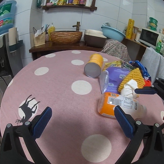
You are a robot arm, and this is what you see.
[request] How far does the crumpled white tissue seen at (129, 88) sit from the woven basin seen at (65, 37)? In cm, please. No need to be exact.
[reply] 72
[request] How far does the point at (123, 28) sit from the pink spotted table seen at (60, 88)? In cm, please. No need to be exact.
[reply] 146
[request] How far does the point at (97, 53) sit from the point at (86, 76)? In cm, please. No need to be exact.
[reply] 34
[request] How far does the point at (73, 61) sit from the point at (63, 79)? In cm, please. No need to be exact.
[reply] 16
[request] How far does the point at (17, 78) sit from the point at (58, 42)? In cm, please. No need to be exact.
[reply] 60
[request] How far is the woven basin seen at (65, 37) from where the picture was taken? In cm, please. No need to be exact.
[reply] 66
